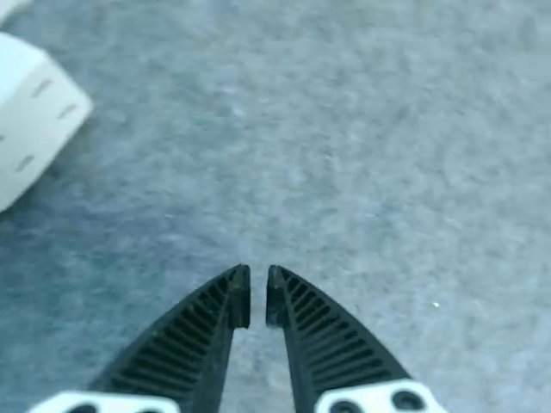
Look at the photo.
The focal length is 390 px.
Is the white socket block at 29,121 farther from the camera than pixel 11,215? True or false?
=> False.
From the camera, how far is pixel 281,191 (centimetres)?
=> 14 centimetres.
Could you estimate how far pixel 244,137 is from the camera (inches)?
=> 6 inches.
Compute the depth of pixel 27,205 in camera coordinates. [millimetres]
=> 128 millimetres.
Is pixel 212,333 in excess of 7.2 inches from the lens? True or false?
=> False.
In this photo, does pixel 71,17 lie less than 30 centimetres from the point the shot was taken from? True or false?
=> True.
